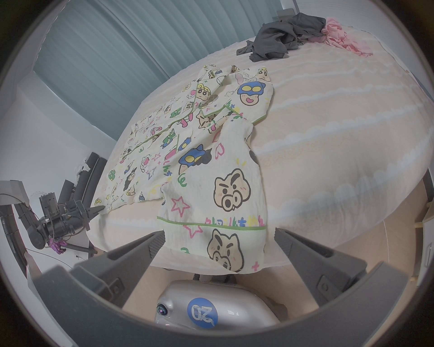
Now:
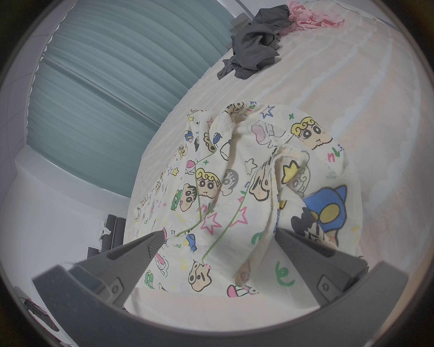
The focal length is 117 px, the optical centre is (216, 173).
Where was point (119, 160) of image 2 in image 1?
[118, 100]
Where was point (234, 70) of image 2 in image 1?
[251, 52]
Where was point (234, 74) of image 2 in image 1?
[249, 55]
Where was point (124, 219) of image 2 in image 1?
[105, 161]
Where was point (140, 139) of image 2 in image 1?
[145, 86]
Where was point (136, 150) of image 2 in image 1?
[138, 95]
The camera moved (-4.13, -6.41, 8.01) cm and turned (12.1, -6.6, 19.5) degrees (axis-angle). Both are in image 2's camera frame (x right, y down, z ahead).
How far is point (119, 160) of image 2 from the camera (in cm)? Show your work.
Match in image 1: (118, 100)
Lens distortion: too large to triangulate
Depth ≈ 149.9 cm
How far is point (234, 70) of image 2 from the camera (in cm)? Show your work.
Match in image 1: (251, 52)
Lens distortion: too large to triangulate
Depth ≈ 37.6 cm
